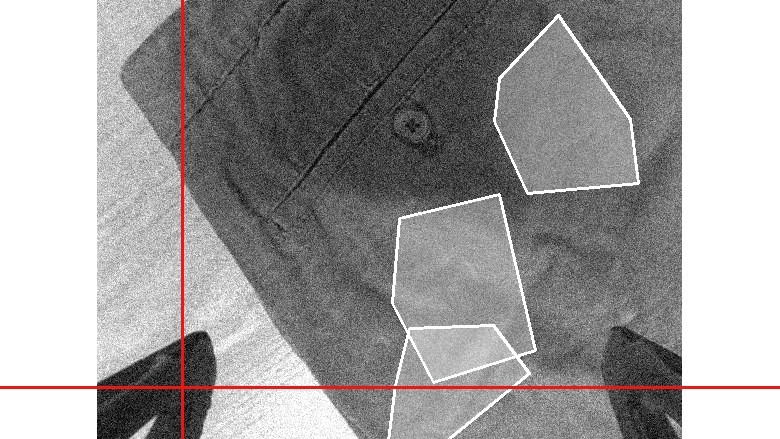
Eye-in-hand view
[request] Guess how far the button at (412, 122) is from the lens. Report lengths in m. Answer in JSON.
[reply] {"result_m": 0.165}
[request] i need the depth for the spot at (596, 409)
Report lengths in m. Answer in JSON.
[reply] {"result_m": 0.160}
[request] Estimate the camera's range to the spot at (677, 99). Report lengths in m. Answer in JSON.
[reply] {"result_m": 0.147}
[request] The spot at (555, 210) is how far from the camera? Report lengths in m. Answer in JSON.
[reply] {"result_m": 0.158}
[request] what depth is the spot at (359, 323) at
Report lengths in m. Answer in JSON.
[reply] {"result_m": 0.173}
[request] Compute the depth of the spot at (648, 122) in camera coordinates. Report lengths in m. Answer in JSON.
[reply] {"result_m": 0.149}
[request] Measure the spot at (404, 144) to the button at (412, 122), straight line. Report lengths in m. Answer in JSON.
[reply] {"result_m": 0.010}
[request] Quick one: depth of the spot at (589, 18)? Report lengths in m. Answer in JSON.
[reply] {"result_m": 0.152}
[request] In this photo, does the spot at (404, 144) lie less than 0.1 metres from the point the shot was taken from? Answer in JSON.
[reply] {"result": false}
